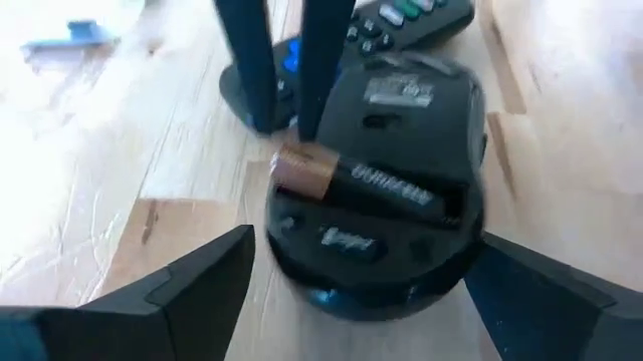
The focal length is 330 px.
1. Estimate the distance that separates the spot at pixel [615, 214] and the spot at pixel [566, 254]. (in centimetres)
About 3.2cm apart.
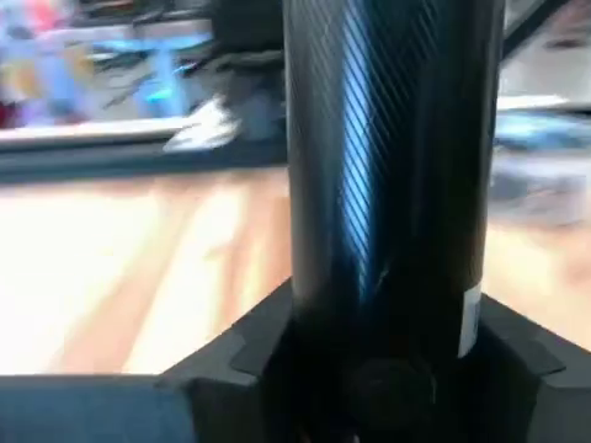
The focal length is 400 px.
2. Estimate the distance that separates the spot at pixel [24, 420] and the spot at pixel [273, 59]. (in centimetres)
About 30.2cm apart.
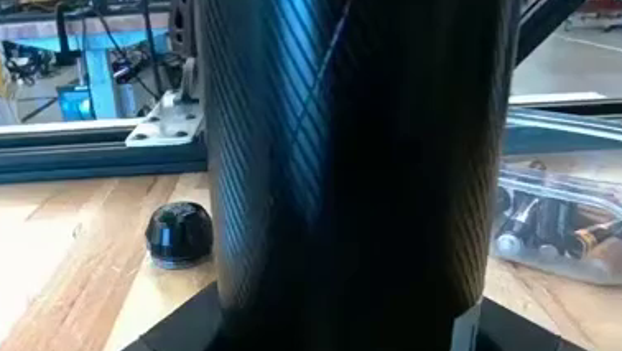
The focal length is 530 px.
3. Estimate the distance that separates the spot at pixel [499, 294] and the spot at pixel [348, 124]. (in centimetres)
About 20.0cm apart.
